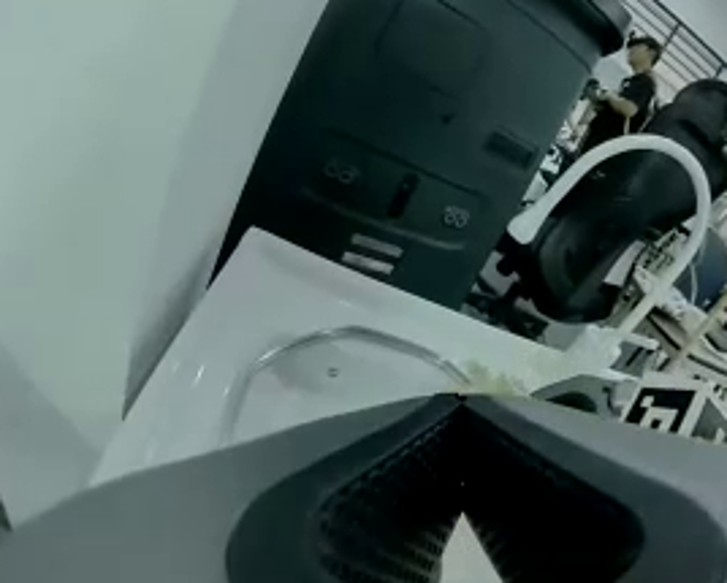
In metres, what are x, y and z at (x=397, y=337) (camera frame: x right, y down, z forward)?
(0.037, 0.053, 0.475)

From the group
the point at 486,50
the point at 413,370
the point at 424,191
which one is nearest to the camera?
the point at 413,370

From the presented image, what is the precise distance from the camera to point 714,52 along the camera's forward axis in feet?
12.231

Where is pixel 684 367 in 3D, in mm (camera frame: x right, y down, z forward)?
(1033, 309, 1114)

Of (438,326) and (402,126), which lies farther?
(402,126)

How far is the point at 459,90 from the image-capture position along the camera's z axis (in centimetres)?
59.0

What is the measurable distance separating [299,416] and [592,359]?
366mm

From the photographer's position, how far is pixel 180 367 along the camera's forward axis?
1.083ft

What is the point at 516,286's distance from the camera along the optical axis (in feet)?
4.589

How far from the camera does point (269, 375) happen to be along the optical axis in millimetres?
376

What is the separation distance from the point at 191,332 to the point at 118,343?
0.227 ft

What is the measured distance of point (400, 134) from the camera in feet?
2.064

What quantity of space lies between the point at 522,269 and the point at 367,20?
2.821ft

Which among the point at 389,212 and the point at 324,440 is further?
the point at 389,212

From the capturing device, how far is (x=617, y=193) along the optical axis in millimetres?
909

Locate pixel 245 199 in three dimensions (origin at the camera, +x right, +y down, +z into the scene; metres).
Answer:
(-0.201, -0.148, 0.685)

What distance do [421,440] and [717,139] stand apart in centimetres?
114.7

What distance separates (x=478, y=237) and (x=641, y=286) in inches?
37.57

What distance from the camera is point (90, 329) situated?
35.0 cm

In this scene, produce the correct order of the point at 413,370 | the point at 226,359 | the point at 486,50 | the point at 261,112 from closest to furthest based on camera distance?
1. the point at 226,359
2. the point at 261,112
3. the point at 413,370
4. the point at 486,50

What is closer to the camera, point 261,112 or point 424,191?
point 261,112

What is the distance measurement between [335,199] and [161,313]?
1.199 ft

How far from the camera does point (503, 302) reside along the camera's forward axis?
147.6 centimetres
